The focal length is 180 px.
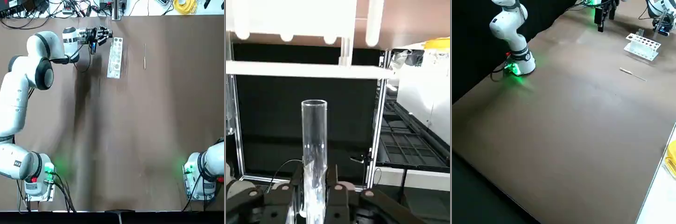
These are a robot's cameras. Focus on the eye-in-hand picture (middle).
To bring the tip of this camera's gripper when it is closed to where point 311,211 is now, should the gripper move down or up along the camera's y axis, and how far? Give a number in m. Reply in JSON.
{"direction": "down", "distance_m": 0.024}

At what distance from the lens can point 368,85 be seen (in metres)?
1.364

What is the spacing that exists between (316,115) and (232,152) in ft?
5.277

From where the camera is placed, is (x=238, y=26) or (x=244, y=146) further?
(x=244, y=146)

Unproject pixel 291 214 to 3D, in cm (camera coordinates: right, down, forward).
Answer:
(-2.7, 5.9, 10.2)

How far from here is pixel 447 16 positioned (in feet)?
1.118

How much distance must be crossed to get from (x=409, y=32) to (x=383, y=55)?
80.3 centimetres

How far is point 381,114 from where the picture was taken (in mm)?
1362

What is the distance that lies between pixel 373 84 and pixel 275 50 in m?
0.765

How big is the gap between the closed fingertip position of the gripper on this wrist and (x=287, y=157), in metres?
1.460

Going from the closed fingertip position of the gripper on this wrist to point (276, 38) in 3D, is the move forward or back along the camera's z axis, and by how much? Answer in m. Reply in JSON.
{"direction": "forward", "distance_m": 0.738}

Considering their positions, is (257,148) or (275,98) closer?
(275,98)

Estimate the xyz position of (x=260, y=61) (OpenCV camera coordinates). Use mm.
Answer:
(-581, -376, 1321)

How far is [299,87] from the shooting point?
4.501 ft

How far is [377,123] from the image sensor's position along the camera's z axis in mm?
1375

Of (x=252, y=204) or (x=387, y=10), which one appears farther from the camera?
(x=387, y=10)

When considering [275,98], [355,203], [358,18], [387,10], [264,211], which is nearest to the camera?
[264,211]

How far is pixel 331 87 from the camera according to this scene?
1371mm

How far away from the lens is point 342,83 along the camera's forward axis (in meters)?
1.363

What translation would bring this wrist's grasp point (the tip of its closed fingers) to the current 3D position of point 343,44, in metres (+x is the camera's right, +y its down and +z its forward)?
(0.023, -0.111, 0.005)

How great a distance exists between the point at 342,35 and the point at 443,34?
20.28 inches

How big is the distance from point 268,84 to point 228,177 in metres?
0.734

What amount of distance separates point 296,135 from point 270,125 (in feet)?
0.730

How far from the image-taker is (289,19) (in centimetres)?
15.1

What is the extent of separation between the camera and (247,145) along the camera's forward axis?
1.480 metres

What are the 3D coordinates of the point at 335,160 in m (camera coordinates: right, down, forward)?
(-0.023, 0.413, 1.528)

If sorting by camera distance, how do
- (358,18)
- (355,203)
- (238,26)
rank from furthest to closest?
(358,18) → (238,26) → (355,203)
